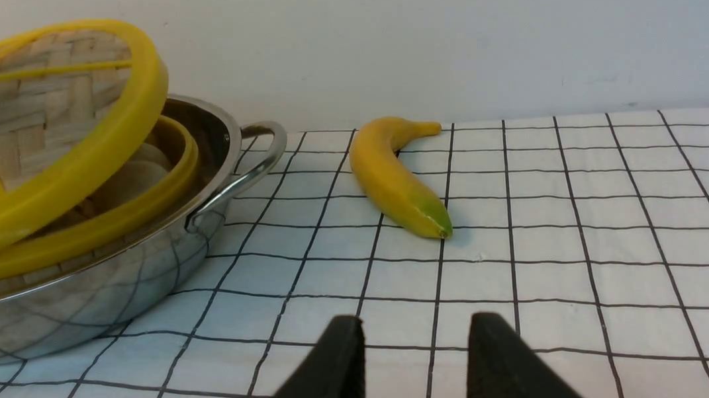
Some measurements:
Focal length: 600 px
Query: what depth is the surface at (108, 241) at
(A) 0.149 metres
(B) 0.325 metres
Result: (B) 0.325 metres
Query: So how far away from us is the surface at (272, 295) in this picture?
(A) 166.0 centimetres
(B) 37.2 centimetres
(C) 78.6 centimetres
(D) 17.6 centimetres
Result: (B) 37.2 centimetres
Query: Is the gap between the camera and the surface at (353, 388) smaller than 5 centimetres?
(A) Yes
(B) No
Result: (B) No
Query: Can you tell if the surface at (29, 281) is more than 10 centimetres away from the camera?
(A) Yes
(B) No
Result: (A) Yes
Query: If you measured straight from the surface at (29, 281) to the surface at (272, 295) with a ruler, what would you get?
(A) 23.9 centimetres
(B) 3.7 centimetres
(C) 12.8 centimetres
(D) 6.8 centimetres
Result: (C) 12.8 centimetres
